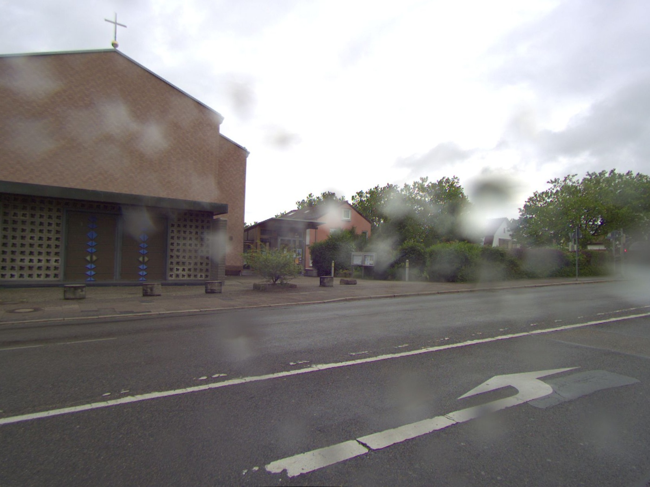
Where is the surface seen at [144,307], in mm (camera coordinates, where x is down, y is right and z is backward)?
(1657, -4886, -10588)

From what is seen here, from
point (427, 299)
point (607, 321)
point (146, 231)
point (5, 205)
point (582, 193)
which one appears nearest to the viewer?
point (607, 321)

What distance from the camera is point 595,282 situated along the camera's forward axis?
20280 millimetres

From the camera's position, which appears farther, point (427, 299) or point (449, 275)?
point (449, 275)

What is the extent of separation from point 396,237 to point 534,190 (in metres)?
22.0

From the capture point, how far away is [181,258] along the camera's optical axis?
1976cm

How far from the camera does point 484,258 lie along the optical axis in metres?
23.8

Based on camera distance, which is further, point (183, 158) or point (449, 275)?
point (183, 158)

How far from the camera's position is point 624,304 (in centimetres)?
1123

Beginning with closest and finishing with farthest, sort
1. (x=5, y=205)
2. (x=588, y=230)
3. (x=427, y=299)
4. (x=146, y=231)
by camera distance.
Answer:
1. (x=427, y=299)
2. (x=5, y=205)
3. (x=146, y=231)
4. (x=588, y=230)

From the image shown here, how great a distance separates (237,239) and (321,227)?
24512 mm

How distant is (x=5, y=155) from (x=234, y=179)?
1307cm

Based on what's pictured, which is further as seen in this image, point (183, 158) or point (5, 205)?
point (183, 158)

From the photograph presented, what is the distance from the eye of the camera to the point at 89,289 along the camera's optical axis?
14219mm

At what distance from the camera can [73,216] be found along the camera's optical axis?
1710 centimetres

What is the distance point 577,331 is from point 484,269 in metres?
16.0

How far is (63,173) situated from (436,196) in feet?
178

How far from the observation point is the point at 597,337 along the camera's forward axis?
7028 millimetres

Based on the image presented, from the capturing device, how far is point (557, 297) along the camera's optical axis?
42.3 ft

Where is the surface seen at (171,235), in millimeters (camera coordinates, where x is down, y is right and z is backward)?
(-382, -7641, -19533)

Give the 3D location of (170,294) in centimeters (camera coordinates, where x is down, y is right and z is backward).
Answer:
(161, -509, -1291)

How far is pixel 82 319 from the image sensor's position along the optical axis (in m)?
8.76

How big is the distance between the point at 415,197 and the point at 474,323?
60328 millimetres
